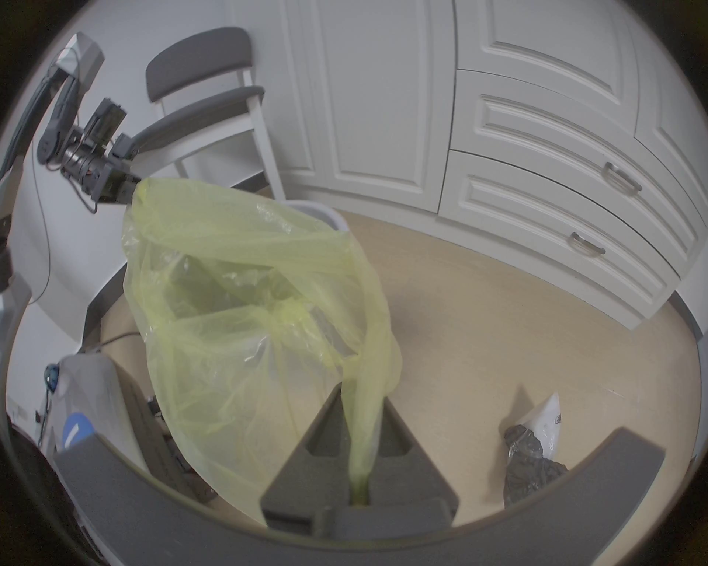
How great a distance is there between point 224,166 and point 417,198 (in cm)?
94.8

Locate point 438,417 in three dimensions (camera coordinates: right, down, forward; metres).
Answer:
(0.137, 0.213, 0.254)

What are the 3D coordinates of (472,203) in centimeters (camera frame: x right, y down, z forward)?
(29.7, -20.2, 41.1)

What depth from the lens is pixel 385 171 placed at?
488 mm

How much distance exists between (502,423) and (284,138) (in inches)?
39.19

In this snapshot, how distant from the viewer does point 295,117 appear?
0.49 m

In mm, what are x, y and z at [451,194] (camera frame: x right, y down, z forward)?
(250, -231, 426)

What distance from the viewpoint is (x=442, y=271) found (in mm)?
462

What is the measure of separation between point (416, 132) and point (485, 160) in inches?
6.79

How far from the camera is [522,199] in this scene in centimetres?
32.4

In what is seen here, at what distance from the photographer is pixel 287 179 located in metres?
0.73

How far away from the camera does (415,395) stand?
283mm

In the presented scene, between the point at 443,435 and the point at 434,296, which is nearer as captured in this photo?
the point at 443,435

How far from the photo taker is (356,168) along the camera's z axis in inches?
21.06

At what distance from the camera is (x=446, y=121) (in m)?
0.31

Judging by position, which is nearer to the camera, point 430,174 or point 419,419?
point 419,419

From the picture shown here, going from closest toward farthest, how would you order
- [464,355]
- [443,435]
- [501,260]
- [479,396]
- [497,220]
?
[443,435], [479,396], [464,355], [497,220], [501,260]

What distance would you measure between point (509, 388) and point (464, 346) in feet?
0.39

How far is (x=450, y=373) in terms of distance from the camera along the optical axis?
298 mm

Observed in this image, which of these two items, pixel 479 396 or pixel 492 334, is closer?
pixel 479 396

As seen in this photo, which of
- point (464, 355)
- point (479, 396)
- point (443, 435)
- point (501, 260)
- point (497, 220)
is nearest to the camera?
point (443, 435)

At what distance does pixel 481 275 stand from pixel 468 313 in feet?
0.46

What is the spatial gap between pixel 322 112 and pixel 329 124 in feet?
0.14
